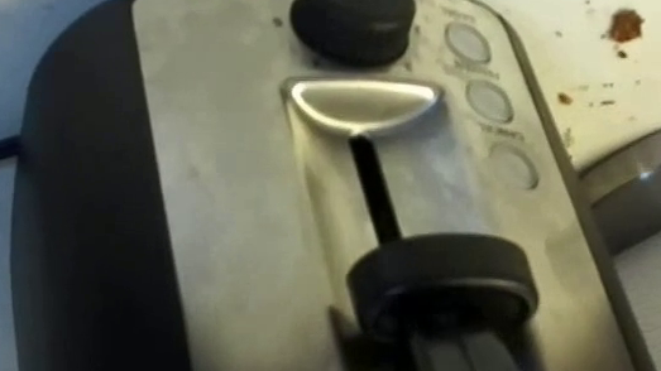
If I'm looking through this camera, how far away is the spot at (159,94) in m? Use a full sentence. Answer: The distance between the lens and the spot at (159,94) is 0.209m.
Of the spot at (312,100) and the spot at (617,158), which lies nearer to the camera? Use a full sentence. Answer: When the spot at (312,100) and the spot at (617,158) are compared by distance to the camera, the closer is the spot at (312,100).
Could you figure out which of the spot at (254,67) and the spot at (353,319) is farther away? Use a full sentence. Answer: Comparing the spot at (353,319) and the spot at (254,67), the more distant object is the spot at (254,67).
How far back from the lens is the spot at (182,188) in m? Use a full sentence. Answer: The z-distance from the camera to the spot at (182,188) is 0.193m.
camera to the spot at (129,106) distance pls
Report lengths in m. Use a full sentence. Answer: From the viewpoint of this photo, the spot at (129,106) is 0.210m away.
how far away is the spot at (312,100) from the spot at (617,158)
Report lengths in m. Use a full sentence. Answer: Between the spot at (617,158) and the spot at (312,100), the distance is 0.181m.
